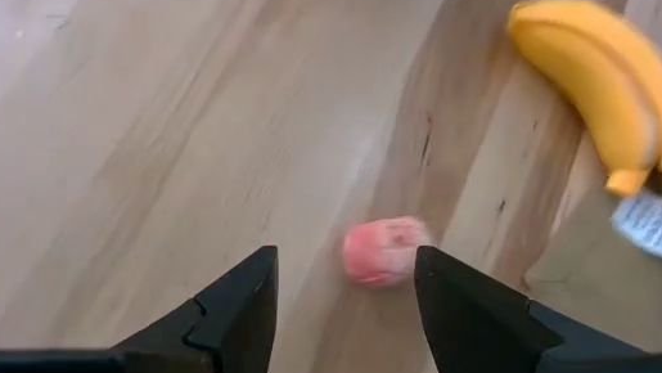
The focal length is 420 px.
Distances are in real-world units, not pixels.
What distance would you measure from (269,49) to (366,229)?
8.8cm

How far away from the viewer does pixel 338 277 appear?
0.161 meters

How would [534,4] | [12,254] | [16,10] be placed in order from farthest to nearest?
1. [534,4]
2. [16,10]
3. [12,254]

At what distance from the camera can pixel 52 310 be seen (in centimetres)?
13.8

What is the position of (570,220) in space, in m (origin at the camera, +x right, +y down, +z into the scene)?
(0.106, 0.015, 0.187)

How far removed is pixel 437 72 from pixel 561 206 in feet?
0.267

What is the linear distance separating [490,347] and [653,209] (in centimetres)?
17.1

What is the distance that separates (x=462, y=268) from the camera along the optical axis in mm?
92

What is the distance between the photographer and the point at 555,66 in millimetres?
190

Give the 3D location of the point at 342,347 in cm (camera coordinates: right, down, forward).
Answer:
(0.4, 6.1, 15.5)

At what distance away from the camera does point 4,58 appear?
0.155m

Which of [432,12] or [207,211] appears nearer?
[207,211]

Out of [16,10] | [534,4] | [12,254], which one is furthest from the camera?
[534,4]

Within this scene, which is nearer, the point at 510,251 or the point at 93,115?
the point at 93,115

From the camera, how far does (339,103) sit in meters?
0.178

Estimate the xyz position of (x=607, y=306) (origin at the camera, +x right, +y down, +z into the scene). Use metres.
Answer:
(0.118, 0.052, 0.180)

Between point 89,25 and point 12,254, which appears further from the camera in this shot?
point 89,25

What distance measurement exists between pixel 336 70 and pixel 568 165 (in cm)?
11.5

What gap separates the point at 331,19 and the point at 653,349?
0.199 m

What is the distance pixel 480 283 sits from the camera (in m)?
0.083

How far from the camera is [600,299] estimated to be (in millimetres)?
180

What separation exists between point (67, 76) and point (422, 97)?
0.146 m

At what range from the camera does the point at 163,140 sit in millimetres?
159
